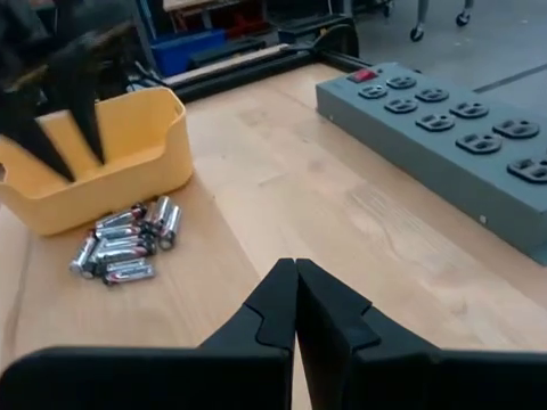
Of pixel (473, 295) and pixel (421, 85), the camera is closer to pixel (473, 295).
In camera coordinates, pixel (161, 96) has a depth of forty-five centimetres.
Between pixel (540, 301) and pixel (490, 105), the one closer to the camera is pixel (540, 301).
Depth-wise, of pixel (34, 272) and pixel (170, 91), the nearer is pixel (34, 272).
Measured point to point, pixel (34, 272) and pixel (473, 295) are thirty-six centimetres apart.
